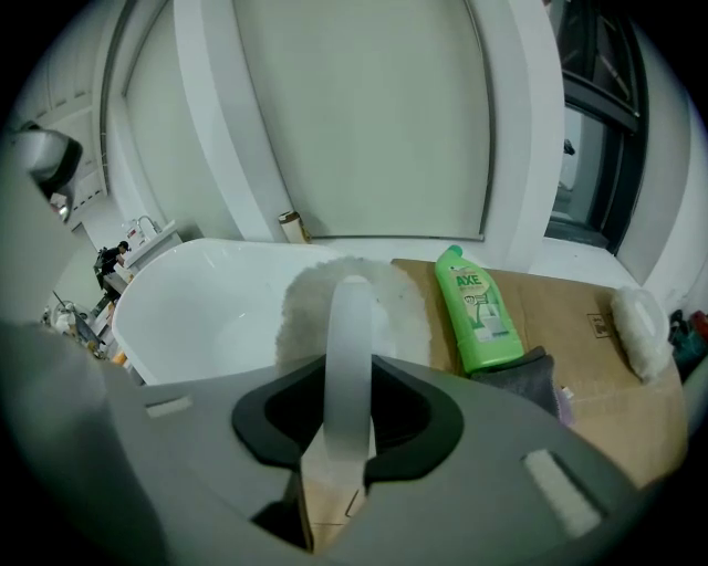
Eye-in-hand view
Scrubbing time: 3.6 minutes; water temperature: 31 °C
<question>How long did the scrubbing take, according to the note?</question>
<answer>3.6 minutes</answer>
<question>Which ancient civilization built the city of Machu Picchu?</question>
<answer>Machu Picchu was built by the Inca in the 15th century.</answer>
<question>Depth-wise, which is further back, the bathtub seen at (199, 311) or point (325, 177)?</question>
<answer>The bathtub seen at (199, 311).</answer>
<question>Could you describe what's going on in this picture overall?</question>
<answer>A wide, fisheye view looks past a grey gripper holding something with a pale handle, with a fluffy whitish pad beyond it. Around it are a white tub, a brown surface with a few cleaning things on it, and pale walls with large panels. A person in dark clothes is visible far off on the left.</answer>
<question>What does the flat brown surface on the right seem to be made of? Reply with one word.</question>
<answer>Cardboard</answer>
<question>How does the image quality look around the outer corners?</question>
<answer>Dark, with strong fisheye distortion</answer>
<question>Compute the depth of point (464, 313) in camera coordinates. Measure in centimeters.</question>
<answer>20.1 centimetres.</answer>
